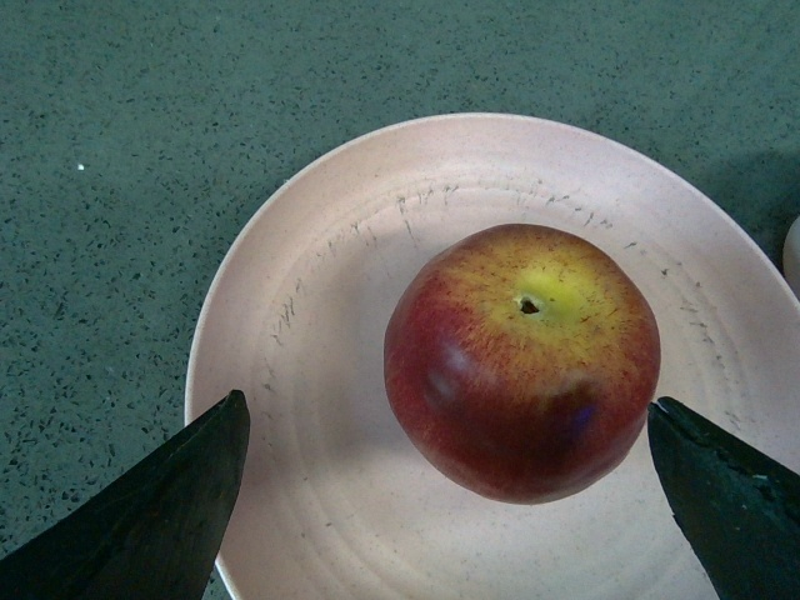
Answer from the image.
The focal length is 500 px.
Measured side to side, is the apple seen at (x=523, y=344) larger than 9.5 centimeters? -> no
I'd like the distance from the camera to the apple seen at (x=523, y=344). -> 118 millimeters
